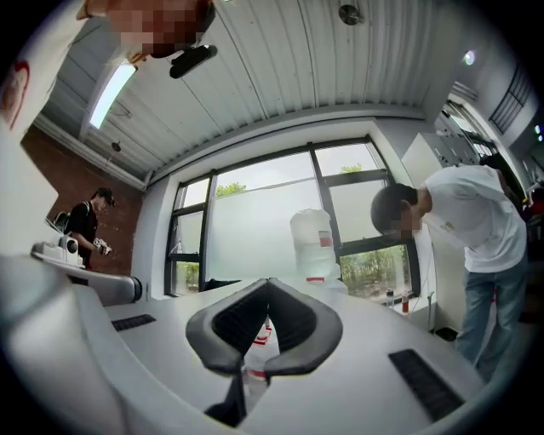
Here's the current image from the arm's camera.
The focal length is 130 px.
direct distance the spot at pixel [334, 246]–the spot at pixel [160, 153] (meters) = 3.3
more remote of the spot at pixel [277, 253] and the spot at pixel [160, 153] = spot at pixel [160, 153]
Distance (the spot at pixel [384, 243], the spot at pixel [305, 131]) (meters) = 1.6
the spot at pixel [263, 142] distance from the spot at pixel [277, 253] (meters) = 1.5
the spot at pixel [371, 170] distance from lens (meters) = 1.3
range to the spot at pixel [305, 131] (meters) = 1.5
nearer of the spot at pixel [263, 142] and the spot at pixel [334, 246] = spot at pixel [334, 246]
